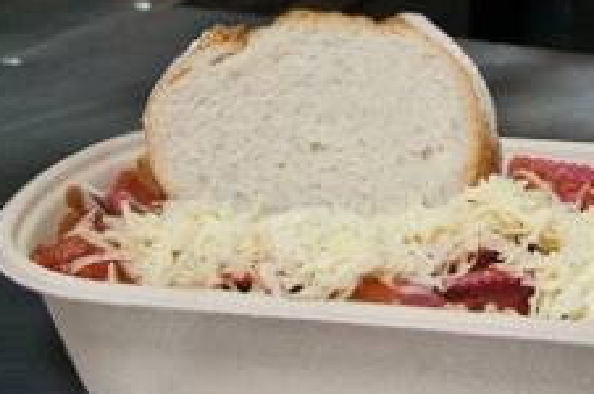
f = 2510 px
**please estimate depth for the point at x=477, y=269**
Estimated at 69.5 centimetres.

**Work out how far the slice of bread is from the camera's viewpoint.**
The camera is 75.8 centimetres from the slice of bread.

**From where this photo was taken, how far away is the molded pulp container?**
Estimated at 66.4 centimetres.

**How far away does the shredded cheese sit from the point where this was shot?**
Estimated at 69.7 centimetres.

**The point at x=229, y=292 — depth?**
Around 67.2 centimetres.

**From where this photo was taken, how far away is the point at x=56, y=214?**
It's about 73.0 centimetres away.

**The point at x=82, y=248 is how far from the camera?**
About 70.7 centimetres.

